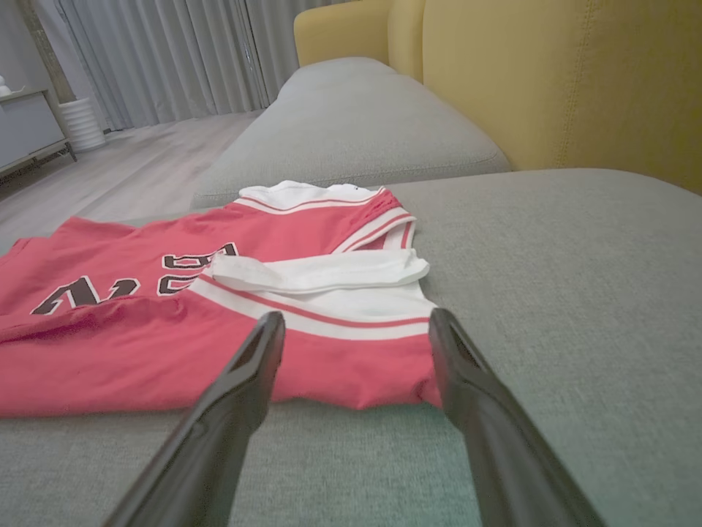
the surface at [18, 214] depth value = 1.758 metres
far object the surface at [385, 346] vs the surface at [480, 426] = the surface at [385, 346]
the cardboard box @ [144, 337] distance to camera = not visible
